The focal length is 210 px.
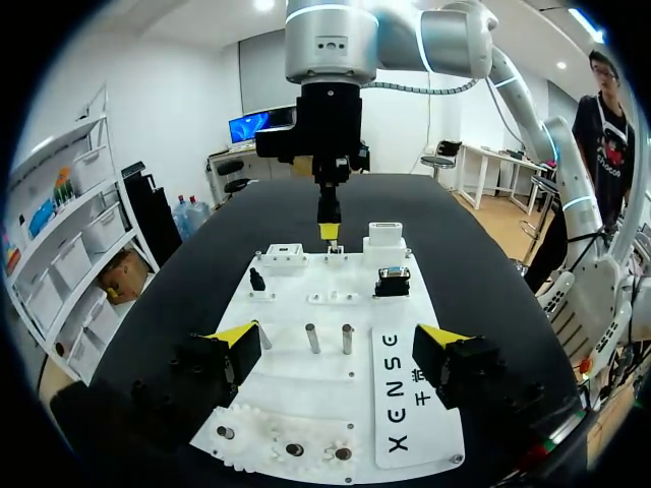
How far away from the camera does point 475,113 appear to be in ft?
5.923

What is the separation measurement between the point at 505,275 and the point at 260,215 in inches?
20.57

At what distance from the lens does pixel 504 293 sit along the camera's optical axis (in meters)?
0.235

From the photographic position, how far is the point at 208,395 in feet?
0.167

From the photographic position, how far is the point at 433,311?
22.5 centimetres

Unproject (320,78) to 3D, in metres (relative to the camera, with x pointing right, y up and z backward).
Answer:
(-0.013, 0.154, -0.149)

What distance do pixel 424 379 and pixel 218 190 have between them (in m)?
2.885

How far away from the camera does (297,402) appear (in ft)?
0.487

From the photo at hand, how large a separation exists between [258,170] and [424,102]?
2445 millimetres

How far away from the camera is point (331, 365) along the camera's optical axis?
17.9cm

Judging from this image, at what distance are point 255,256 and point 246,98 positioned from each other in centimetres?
343.9

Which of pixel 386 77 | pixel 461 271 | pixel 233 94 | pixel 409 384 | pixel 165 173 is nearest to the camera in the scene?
pixel 409 384

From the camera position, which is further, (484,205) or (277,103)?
(277,103)

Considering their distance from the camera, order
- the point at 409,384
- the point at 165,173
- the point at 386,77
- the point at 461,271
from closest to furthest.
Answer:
the point at 409,384 → the point at 461,271 → the point at 165,173 → the point at 386,77

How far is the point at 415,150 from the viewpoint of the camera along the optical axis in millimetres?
2575

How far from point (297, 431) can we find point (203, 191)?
2.734m

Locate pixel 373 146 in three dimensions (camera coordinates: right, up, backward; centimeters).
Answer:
(52.0, 138.2, -265.0)

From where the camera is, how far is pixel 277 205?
53.4 centimetres

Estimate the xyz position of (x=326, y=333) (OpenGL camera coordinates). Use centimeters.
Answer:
(-1.0, -8.9, -21.1)

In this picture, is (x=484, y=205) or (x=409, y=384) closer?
(x=409, y=384)

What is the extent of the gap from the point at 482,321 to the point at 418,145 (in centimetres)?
292.1

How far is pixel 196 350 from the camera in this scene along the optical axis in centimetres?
6.1
